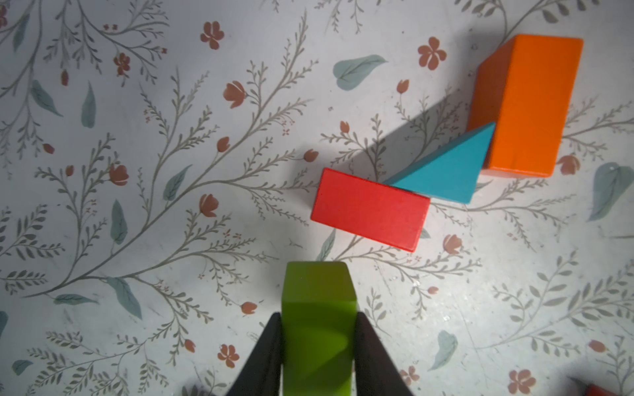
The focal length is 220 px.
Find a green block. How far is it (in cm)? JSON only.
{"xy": [318, 294], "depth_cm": 8.5}
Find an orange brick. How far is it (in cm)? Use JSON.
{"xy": [525, 81], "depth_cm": 10.5}
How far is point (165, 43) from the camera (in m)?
0.154
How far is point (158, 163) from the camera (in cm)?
16.1
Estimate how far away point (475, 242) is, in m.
0.139
